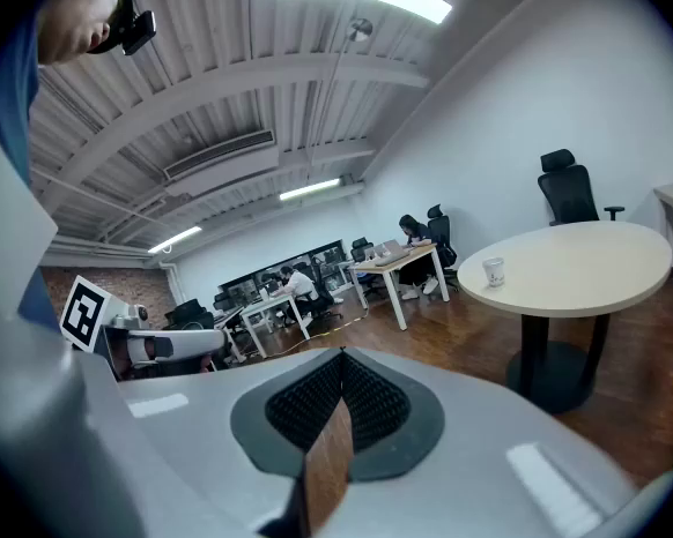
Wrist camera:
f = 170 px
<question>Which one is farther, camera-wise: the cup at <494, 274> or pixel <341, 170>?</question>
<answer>pixel <341, 170></answer>
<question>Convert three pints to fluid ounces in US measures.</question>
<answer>Three US pints equal 48 US fluid ounces.</answer>
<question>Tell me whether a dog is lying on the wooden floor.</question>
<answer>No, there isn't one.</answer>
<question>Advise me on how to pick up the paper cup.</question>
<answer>Grip it gently, keeping it upright.</answer>
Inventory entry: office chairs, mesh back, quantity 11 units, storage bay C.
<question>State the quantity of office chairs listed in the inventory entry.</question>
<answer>11 units</answer>
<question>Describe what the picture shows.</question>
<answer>A wide-angle view of an office with people working at desks, a round table with a cup on it, and a gripper in the foreground.</answer>
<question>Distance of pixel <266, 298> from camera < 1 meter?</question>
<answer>no</answer>
